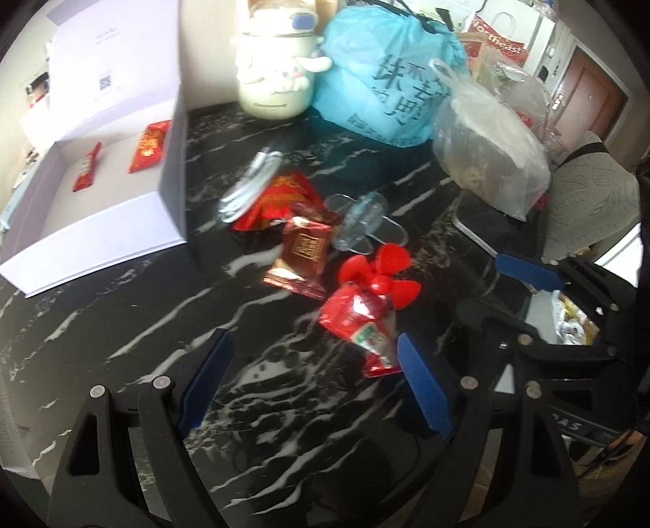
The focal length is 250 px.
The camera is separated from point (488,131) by 18.5 centimetres.
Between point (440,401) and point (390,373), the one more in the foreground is point (440,401).
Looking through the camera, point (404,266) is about 15.7 centimetres away.
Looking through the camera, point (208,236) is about 19.0 centimetres away.
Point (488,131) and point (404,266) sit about 18.1 centimetres from each other.
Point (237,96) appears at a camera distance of 29.7 centimetres.
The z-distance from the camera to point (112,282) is 15.8 centimetres.
